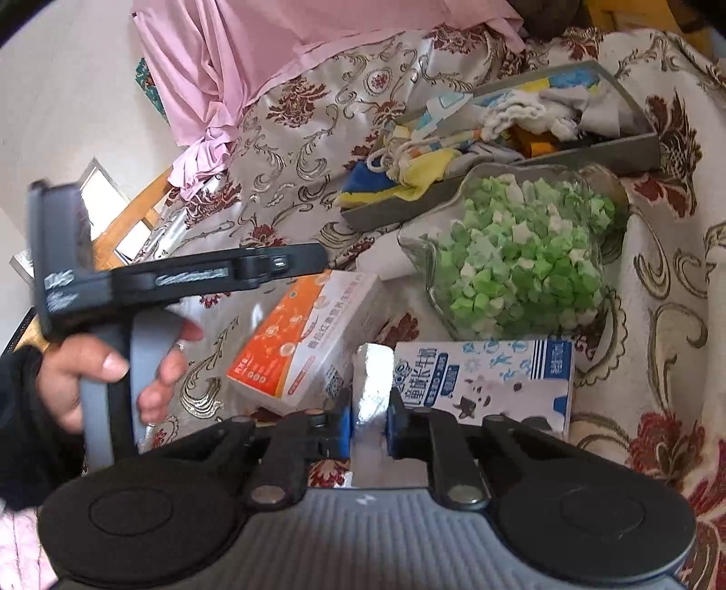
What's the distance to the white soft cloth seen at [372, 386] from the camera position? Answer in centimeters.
11.8 centimeters
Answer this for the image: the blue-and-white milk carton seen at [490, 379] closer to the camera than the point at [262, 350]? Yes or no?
yes
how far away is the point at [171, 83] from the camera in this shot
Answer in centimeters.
83.4 centimeters
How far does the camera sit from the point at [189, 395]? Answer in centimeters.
29.4 centimeters
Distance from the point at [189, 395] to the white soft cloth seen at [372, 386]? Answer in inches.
10.1 inches
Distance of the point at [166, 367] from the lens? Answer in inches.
6.5 inches
